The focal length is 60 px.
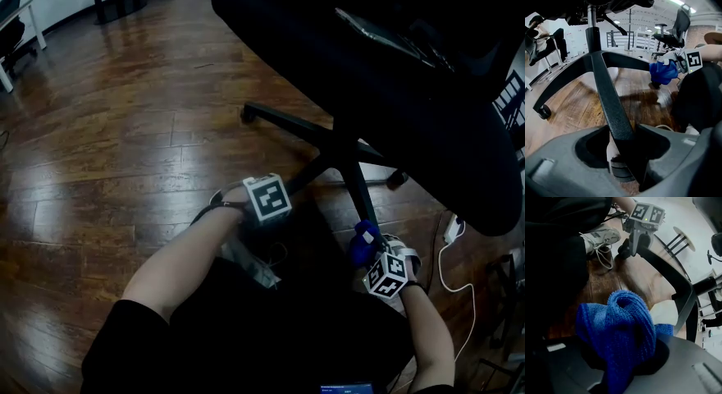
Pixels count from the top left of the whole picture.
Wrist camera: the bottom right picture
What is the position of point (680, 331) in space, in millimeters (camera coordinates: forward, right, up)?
(307, 384, -247)

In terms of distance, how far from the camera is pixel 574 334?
0.390ft

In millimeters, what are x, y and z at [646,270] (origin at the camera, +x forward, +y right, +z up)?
(358, 140, 154)

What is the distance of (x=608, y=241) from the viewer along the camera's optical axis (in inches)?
8.61

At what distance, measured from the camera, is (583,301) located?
0.157m

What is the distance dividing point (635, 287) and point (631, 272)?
79mm

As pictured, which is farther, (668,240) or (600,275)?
(668,240)

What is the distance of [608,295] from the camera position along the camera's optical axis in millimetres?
196

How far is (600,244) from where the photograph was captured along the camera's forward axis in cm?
19.1

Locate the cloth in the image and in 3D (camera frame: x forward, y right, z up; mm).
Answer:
(619, 324), at (64, -4, -31)

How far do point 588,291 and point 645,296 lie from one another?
21.8 cm

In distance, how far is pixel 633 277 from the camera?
0.913 feet

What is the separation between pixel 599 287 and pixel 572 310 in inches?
3.85

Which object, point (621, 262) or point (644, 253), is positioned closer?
point (644, 253)

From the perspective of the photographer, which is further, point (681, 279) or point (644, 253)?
point (644, 253)

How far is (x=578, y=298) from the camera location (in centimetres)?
15.4

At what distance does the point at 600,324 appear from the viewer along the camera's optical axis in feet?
0.210
